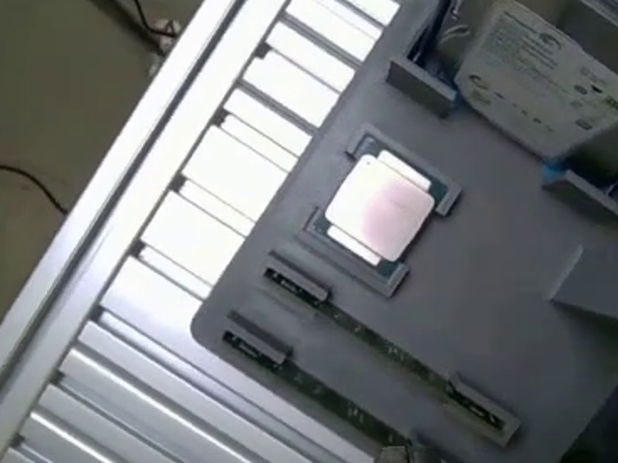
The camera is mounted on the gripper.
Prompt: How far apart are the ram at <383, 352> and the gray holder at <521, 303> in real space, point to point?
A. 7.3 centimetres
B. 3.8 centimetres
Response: A

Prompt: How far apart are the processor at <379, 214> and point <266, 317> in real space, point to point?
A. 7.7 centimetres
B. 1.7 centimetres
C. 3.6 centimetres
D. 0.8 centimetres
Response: A

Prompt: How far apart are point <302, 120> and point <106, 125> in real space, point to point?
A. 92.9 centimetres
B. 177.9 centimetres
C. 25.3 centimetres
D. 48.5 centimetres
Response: A

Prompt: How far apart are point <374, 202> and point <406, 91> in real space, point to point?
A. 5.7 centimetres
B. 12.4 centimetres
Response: A

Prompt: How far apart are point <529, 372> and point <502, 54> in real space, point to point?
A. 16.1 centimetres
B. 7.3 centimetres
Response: A

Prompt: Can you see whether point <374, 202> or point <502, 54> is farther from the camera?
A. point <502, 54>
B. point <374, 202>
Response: B

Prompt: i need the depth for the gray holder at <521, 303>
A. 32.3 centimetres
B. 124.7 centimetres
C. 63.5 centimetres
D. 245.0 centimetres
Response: A

